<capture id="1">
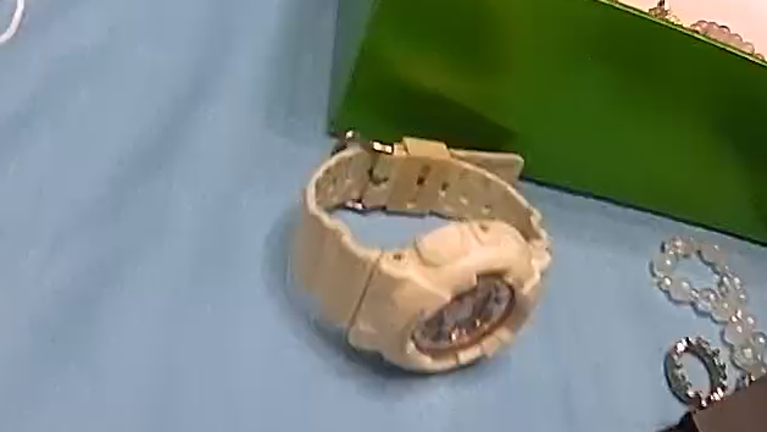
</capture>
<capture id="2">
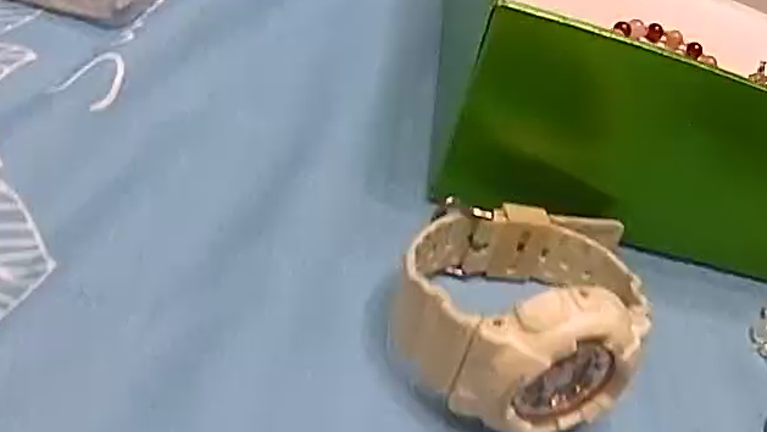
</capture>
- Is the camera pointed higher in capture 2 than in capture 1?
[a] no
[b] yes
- [b]
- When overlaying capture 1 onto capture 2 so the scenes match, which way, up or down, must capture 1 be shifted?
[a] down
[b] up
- [a]
